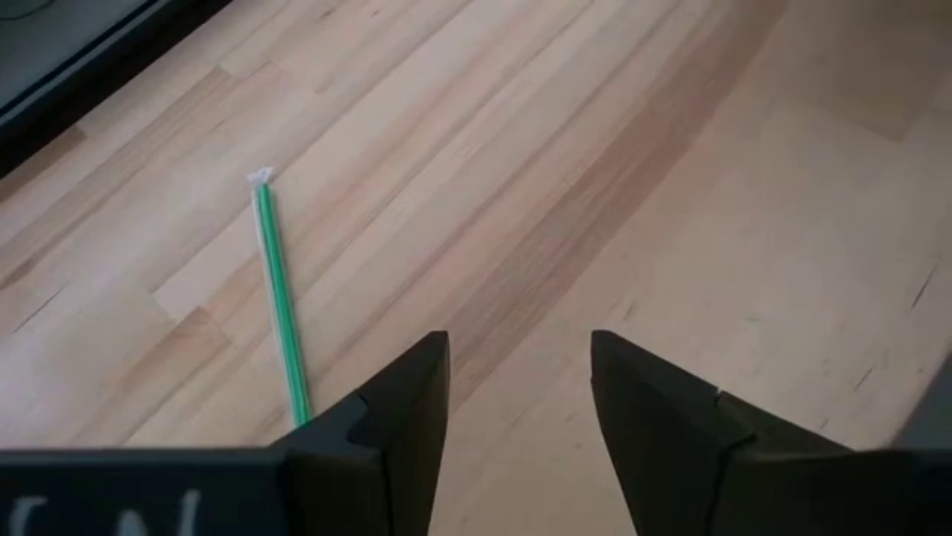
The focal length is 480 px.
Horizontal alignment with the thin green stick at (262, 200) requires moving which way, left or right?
left

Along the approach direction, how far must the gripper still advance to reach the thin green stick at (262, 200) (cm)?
12.3

